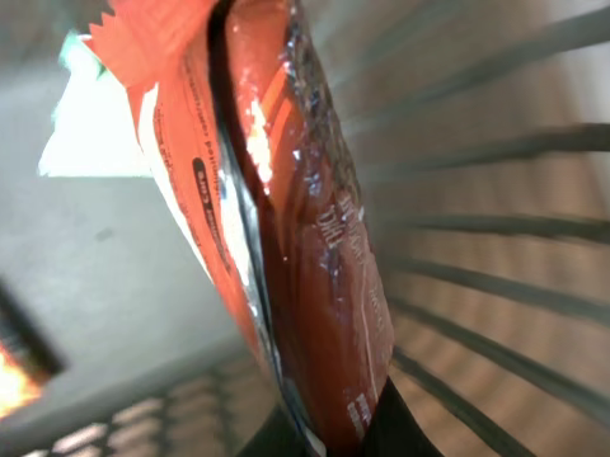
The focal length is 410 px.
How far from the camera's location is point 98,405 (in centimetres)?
27.5

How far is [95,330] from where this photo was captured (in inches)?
10.81

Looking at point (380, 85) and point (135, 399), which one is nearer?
point (380, 85)

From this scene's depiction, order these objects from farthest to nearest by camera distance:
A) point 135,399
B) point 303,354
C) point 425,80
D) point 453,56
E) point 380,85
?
point 135,399 → point 380,85 → point 425,80 → point 453,56 → point 303,354

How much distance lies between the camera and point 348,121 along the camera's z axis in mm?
286

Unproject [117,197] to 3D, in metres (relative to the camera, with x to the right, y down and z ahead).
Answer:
(-0.116, -0.019, 0.267)

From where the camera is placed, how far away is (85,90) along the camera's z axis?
249mm

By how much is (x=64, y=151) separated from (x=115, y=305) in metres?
0.099

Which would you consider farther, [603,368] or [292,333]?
[603,368]

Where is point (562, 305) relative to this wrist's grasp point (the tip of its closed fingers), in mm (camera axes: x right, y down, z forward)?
(109, 1, 81)

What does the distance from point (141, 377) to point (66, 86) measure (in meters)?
0.187

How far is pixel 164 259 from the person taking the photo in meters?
0.277

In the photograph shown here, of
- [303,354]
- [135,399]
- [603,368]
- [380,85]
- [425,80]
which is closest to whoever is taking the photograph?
[303,354]

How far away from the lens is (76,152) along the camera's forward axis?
0.258 metres

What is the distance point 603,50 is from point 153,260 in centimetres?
25.8

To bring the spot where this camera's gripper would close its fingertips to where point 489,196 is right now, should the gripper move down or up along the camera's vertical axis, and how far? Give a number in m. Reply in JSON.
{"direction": "up", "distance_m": 0.050}

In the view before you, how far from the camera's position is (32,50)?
0.244m

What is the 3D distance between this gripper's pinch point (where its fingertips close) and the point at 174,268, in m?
0.205

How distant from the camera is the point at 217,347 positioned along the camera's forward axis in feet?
0.945

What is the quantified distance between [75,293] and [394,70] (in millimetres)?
239

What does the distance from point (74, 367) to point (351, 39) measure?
27.3cm

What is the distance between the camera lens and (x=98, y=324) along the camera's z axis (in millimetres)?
275

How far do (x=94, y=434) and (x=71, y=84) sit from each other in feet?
0.686

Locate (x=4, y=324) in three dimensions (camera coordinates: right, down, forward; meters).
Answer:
(-0.182, 0.058, 0.264)

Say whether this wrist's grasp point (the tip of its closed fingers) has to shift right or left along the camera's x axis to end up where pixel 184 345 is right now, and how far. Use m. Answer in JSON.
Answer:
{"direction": "left", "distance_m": 0.087}

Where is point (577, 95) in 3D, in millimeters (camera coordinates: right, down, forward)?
(97, -47, 138)
